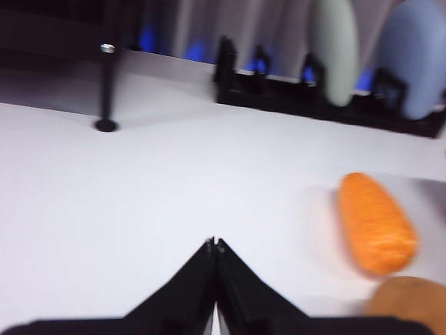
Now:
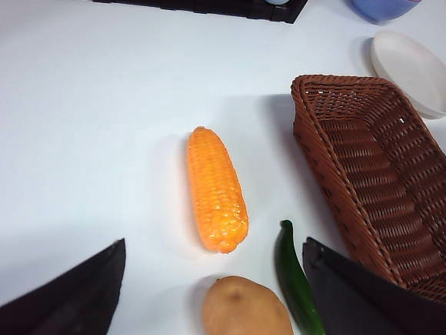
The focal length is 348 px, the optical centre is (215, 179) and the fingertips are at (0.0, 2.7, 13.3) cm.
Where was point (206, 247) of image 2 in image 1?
[364, 268]
